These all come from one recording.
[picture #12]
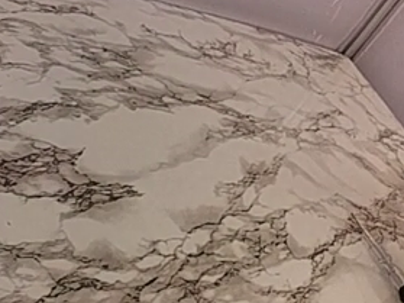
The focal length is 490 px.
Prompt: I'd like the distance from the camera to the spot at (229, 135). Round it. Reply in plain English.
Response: 49 cm or so.

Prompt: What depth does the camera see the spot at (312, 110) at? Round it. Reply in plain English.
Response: I'd estimate 63 cm.

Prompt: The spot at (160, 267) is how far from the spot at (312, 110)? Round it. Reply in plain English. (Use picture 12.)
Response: 37 cm or so.

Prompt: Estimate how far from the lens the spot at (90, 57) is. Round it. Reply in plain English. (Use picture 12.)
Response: It's 47 cm away.

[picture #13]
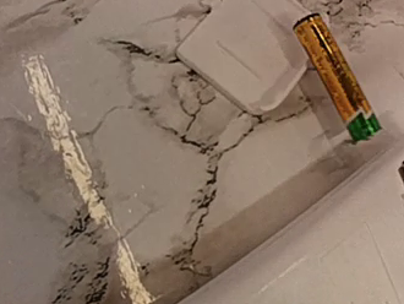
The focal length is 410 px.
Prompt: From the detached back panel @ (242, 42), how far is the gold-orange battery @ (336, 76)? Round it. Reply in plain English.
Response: Estimated: 3 cm.

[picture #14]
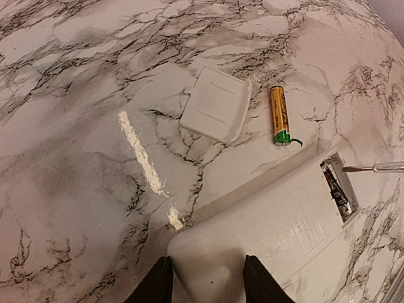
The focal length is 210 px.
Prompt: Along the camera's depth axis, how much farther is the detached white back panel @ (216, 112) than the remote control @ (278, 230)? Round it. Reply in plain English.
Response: Estimated 3 cm.

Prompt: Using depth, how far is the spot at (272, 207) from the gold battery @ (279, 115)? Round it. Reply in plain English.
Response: It's about 6 cm.

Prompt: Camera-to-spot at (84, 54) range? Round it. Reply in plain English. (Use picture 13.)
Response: Roughly 12 cm.

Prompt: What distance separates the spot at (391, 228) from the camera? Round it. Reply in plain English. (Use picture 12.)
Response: 53 cm.

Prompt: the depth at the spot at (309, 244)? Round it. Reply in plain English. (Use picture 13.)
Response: Maybe 10 cm.

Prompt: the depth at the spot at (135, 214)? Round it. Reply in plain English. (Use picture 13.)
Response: I'd say 11 cm.

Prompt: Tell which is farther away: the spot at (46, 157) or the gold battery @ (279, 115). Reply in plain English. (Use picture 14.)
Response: The gold battery @ (279, 115), by depth.

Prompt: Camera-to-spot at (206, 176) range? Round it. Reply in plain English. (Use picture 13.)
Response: Its depth is about 12 cm.

